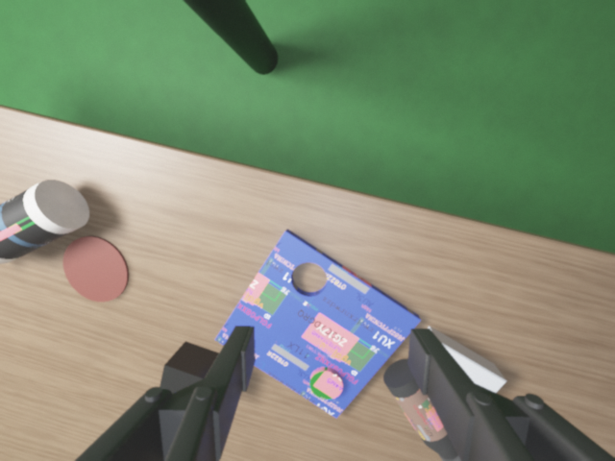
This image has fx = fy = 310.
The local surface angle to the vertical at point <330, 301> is 90 deg.
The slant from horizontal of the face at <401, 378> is 90 deg.
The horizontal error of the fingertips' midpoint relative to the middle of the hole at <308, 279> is 6.3 cm.
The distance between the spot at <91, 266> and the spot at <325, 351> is 31.5 cm.
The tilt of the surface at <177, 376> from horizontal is 1 deg.
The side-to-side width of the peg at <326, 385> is 4.0 cm.
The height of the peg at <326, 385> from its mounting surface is 0.8 cm.
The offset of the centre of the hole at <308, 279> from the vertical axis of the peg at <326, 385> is 13.4 cm.
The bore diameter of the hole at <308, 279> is 4.2 cm.
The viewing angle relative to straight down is 14 deg.
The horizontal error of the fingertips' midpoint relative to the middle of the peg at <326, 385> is 18.6 cm.
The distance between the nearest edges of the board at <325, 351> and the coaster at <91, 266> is 13.5 cm.
